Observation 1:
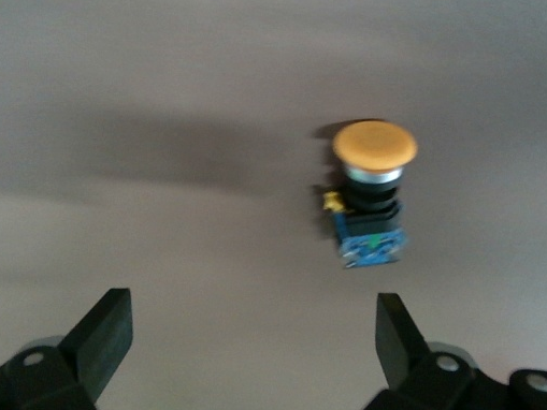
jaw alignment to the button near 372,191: 5.6 cm right; 4.1 cm up
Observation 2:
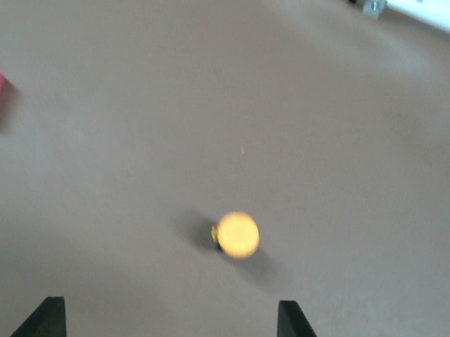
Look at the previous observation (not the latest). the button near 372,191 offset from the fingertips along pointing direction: 4.9 cm
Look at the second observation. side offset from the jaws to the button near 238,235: 5.0 cm right
